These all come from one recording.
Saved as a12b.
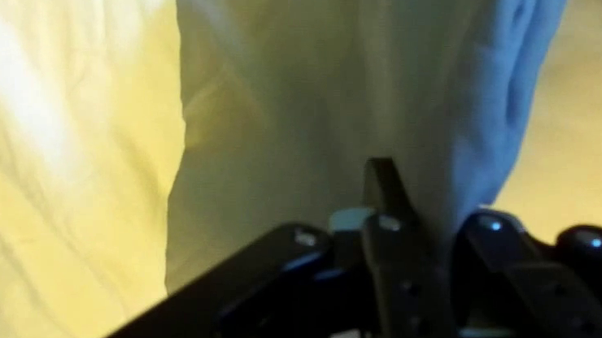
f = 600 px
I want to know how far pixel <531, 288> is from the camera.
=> 9.9 cm.
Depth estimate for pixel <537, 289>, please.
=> 9.9 cm.
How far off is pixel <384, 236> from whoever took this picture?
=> 12.3 cm.
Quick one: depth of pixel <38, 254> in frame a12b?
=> 37.0 cm.
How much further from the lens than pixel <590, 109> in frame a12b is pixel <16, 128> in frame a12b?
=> 5.3 cm.
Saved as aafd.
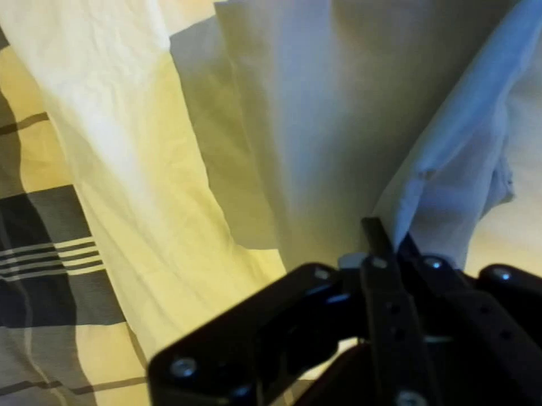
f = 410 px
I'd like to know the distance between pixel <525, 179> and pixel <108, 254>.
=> 37.9 cm.
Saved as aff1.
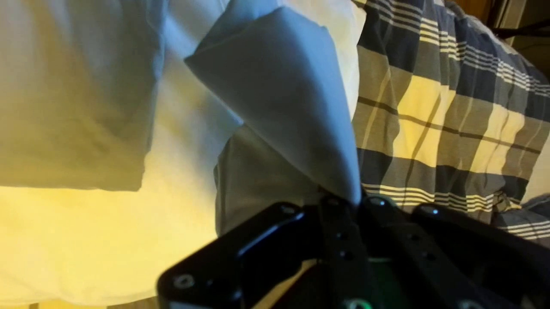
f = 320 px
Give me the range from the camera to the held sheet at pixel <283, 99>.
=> 14.8 cm.
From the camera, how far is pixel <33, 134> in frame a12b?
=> 33.9 cm.
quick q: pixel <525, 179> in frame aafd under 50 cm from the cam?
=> Yes.
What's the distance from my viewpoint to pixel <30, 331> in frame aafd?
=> 53.0 cm.
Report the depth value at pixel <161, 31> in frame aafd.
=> 32.8 cm.
